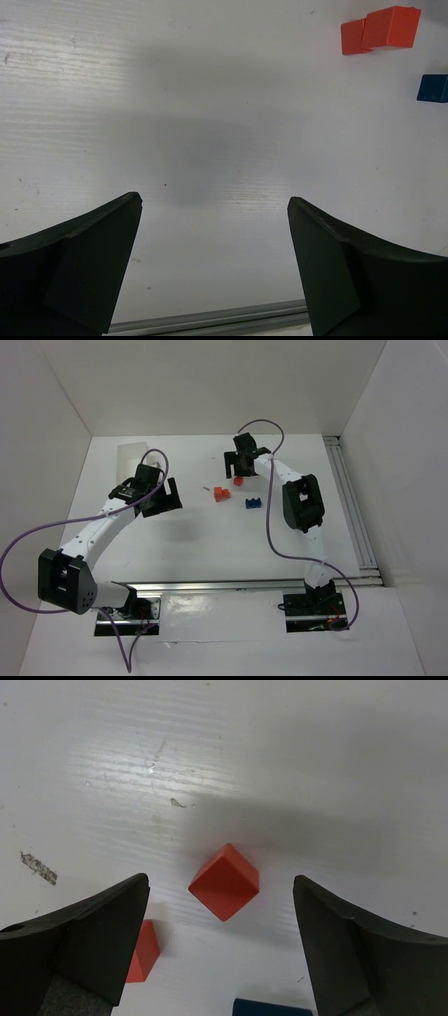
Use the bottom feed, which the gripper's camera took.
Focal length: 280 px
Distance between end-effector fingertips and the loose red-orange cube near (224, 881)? around 0.4 centimetres
